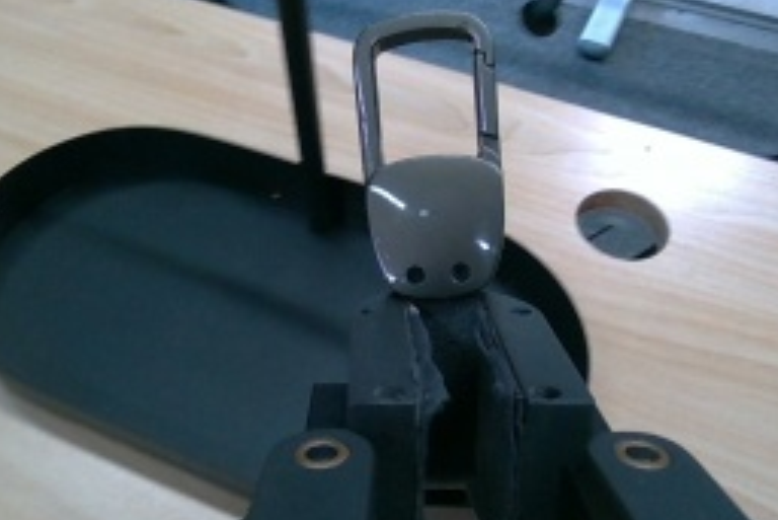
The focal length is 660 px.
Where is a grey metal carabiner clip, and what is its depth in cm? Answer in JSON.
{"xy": [436, 220], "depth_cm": 10.9}
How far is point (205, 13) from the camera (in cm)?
45.5
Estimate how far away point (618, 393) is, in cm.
29.8
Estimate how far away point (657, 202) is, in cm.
36.3
